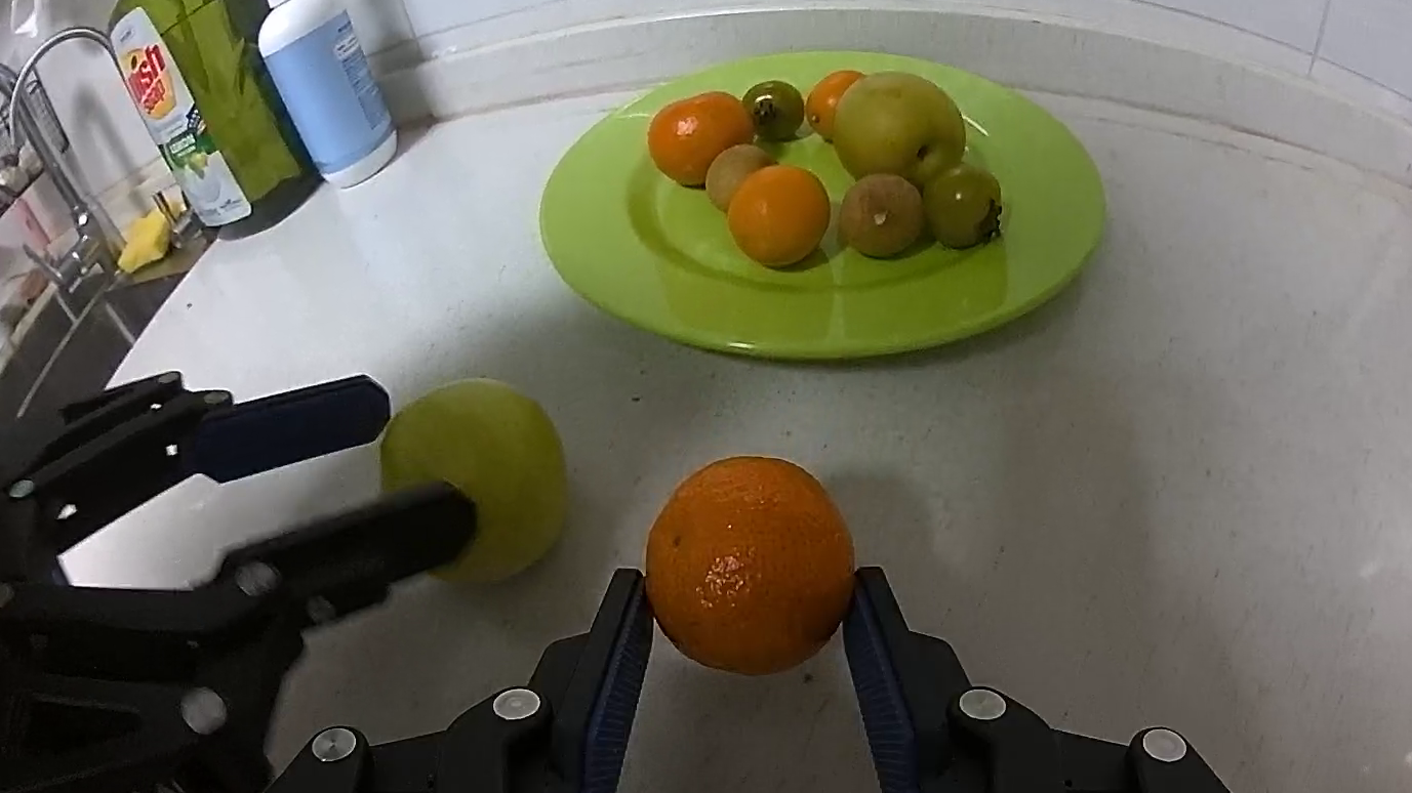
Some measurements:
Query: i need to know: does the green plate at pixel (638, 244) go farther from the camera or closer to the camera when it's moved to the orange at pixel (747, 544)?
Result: closer
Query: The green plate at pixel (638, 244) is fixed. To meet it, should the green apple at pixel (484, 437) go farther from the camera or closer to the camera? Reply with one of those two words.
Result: farther
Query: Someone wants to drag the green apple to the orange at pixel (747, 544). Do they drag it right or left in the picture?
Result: right
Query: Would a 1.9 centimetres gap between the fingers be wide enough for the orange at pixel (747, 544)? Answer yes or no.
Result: No.
